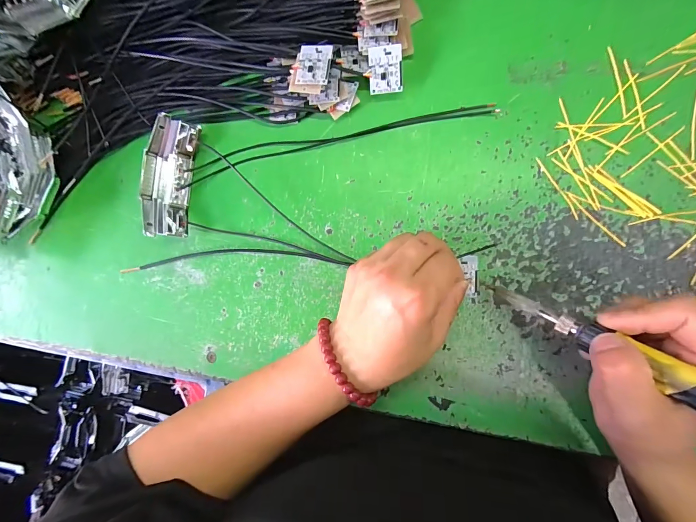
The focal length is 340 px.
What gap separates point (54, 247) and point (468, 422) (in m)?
0.403

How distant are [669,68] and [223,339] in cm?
40.0

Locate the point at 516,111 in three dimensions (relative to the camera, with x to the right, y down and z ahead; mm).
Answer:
(128, -114, 257)

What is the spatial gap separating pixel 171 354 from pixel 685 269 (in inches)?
16.21

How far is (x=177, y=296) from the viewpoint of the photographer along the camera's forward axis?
0.984 feet

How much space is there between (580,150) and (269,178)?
243 millimetres

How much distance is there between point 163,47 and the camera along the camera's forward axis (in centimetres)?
28.8

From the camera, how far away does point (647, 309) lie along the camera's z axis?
18.4cm

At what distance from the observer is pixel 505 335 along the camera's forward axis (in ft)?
0.844

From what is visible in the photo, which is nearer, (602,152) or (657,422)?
(657,422)

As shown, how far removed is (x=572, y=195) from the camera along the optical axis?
25.0cm

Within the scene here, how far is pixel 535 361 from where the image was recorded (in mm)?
254

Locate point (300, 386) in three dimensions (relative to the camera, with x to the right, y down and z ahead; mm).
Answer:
(-33, 88, 235)

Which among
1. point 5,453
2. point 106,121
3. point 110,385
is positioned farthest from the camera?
point 5,453

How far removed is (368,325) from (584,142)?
0.209 m

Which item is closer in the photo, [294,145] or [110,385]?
[294,145]

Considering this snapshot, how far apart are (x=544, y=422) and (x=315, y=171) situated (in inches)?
10.43

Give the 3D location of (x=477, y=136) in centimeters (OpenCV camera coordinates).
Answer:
(10.0, -9.7, 26.1)

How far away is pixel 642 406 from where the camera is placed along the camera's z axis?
0.562ft

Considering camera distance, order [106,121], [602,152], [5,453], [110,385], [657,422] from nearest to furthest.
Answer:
[657,422]
[602,152]
[106,121]
[110,385]
[5,453]

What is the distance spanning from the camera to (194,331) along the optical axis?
0.298 metres

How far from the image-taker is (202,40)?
0.280 metres

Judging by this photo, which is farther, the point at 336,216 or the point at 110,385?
the point at 110,385
